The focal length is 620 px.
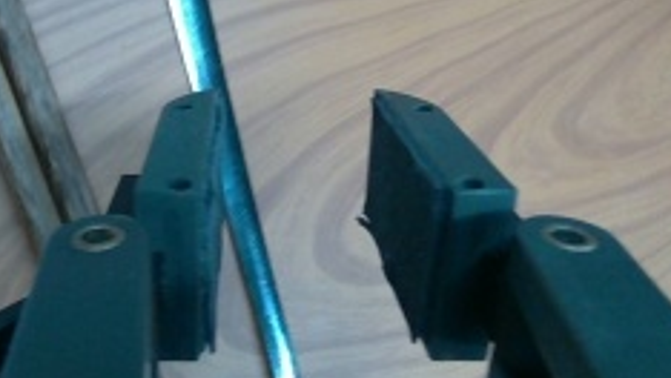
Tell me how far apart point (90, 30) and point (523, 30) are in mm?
131

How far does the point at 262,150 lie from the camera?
13.4 centimetres

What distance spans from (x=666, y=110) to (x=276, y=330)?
17.1 centimetres

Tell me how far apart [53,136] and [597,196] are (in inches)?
6.21

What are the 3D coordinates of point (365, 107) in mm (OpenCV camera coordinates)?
(7, -20, 153)

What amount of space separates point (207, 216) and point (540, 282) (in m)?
0.039

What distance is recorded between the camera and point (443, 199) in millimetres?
80

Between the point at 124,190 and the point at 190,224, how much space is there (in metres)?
0.016

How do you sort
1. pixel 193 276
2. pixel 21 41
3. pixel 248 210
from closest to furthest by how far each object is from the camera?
1. pixel 193 276
2. pixel 21 41
3. pixel 248 210

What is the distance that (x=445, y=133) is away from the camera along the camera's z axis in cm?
9.2

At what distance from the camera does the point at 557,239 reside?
0.256 feet

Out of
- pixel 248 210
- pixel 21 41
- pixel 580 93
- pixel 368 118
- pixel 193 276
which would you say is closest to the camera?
pixel 193 276

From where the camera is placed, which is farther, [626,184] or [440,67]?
[626,184]

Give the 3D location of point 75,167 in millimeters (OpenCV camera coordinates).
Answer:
(-47, -4, 109)

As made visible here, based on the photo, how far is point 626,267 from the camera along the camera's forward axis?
73 mm

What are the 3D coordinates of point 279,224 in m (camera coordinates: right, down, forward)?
(-0.012, 0.008, 0.133)

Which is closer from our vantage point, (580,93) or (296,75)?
(296,75)

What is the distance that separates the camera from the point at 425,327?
3.47 inches

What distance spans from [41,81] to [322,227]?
6.6 cm

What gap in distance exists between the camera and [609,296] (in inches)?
2.69

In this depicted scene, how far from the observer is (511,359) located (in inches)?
3.11

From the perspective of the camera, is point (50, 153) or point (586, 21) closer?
point (50, 153)

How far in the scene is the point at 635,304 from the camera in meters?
0.067
